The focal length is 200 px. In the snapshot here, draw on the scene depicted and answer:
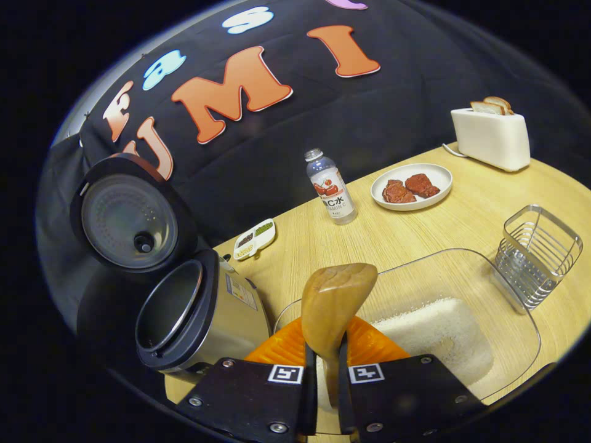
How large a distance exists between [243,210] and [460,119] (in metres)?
0.789

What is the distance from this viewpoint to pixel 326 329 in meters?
0.082

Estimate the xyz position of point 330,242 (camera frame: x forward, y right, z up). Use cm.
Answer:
(41.6, 7.5, -5.0)

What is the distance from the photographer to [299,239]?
0.494m

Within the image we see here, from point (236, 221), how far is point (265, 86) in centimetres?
56.8

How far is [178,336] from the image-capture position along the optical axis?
0.150m

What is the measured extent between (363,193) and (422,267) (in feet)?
1.084

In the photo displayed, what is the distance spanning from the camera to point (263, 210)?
0.733 metres

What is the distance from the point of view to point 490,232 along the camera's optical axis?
19.5 cm

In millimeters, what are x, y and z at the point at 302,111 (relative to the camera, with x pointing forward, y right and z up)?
(527, 9, 387)

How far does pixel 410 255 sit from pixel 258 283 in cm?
32.3

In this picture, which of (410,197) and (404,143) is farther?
(404,143)

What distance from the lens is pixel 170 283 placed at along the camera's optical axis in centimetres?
27.0

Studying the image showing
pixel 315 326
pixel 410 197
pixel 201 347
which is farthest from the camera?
pixel 410 197

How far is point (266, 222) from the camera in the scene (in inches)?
26.16

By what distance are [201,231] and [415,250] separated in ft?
2.516

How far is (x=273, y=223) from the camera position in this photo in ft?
2.054

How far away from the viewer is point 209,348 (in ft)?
0.467

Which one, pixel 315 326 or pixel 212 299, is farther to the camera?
pixel 212 299

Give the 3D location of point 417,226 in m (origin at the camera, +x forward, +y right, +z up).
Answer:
(0.311, 0.221, -0.009)

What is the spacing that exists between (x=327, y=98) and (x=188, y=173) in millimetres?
557

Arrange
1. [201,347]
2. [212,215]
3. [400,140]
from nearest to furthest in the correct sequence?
[201,347], [400,140], [212,215]

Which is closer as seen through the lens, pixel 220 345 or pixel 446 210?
pixel 220 345
